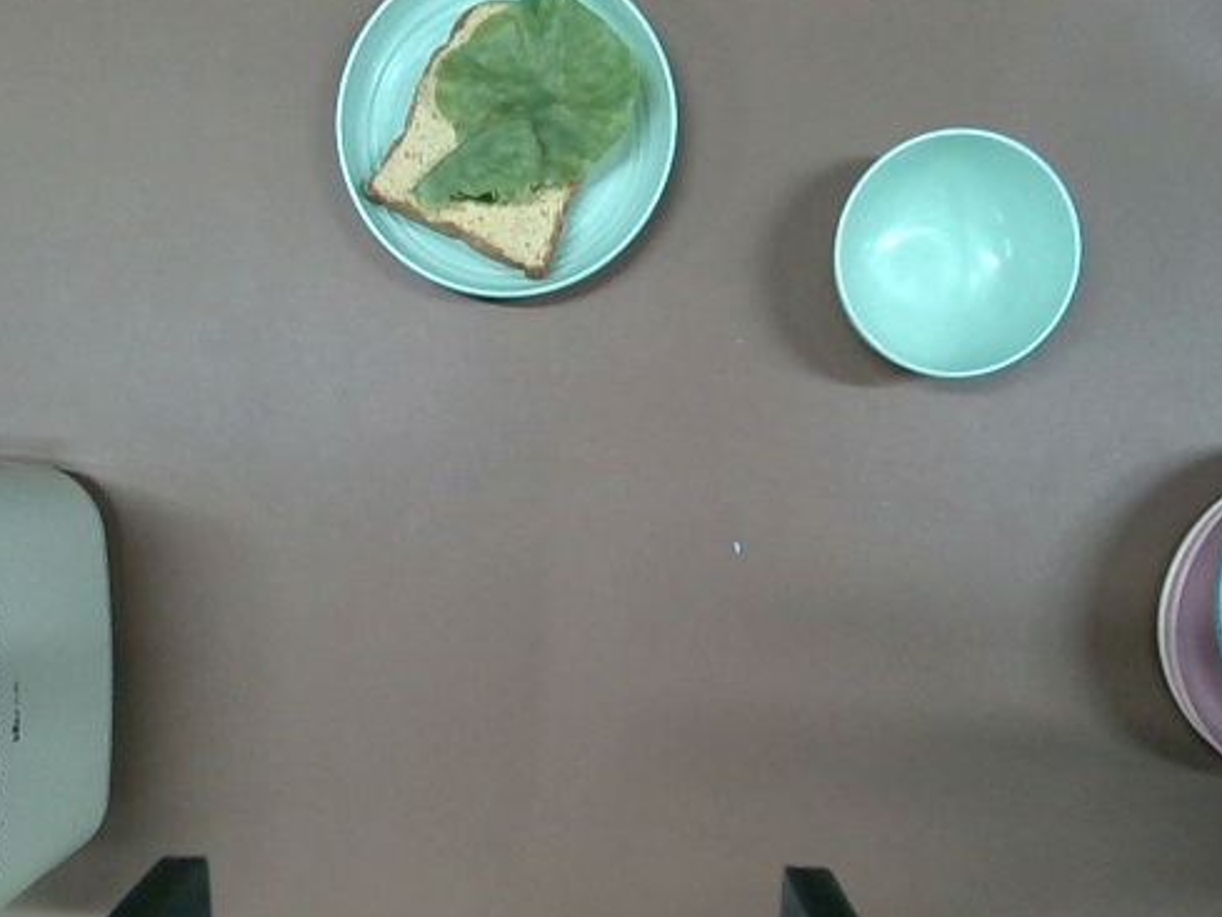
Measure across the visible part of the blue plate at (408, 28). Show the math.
Real size ≈ 19.8 cm
Opposite edges: (338, 122), (675, 122)
Size in pixels = 675 − 338 = 337 px
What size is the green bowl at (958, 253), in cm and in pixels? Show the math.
Real size ≈ 13.7 cm
Opposite edges: (958, 128), (958, 376)
Size in pixels = 376 − 128 = 248 px
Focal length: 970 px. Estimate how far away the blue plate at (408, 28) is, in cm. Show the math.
Depth = focal length × real size / size in pixels = 970 × 19.8 / 337 = 57.0 cm
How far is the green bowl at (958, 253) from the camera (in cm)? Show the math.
Depth = focal length × real size / size in pixels = 970 × 13.7 / 248 = 53.6 cm
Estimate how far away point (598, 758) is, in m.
0.615
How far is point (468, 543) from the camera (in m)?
0.607
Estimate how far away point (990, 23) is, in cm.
57.1
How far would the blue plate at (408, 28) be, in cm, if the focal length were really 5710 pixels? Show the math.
Depth = focal length × real size / size in pixels = 5710 × 19.8 / 337 = 335.5 cm
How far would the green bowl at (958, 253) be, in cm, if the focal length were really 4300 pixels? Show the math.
Depth = focal length × real size / size in pixels = 4300 × 13.7 / 248 = 237.5 cm
